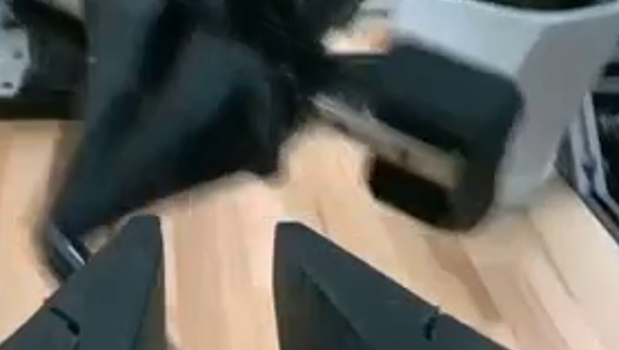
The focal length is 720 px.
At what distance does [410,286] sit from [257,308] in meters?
0.091

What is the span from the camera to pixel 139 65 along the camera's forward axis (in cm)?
20.9

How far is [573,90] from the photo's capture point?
0.468 m

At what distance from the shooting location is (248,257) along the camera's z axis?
1.445ft

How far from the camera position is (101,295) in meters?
0.077

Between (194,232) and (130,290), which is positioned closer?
(130,290)

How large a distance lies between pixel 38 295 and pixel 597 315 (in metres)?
0.309

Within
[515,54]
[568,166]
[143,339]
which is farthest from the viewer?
[568,166]

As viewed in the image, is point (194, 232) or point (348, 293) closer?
point (348, 293)

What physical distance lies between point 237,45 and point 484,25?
0.868 feet

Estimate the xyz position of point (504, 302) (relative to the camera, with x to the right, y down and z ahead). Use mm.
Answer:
(105, 70, 438)

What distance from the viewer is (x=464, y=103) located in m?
0.191

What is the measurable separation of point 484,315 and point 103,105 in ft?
0.938

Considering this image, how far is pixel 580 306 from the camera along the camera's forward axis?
1.453 ft

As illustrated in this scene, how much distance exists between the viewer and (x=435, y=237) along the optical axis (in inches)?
18.82

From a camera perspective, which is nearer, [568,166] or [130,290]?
[130,290]

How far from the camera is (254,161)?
0.229 meters

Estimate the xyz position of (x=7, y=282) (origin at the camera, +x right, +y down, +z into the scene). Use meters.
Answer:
(-0.174, 0.063, 0.397)

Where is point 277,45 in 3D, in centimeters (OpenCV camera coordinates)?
(-1.0, -3.9, 21.7)

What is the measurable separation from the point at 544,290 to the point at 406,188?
0.247 metres

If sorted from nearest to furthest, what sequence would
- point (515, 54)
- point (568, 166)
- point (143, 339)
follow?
point (143, 339) → point (515, 54) → point (568, 166)

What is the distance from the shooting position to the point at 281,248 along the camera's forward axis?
100mm
